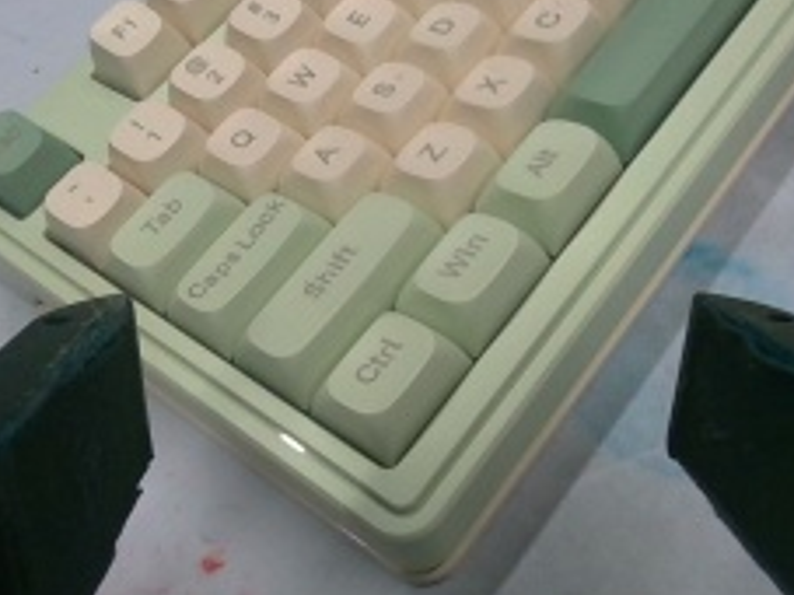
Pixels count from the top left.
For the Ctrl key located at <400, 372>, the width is 17 mm.
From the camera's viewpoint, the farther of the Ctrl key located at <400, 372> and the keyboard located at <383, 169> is the keyboard.
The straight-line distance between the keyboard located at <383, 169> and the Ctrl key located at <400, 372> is 47 mm.
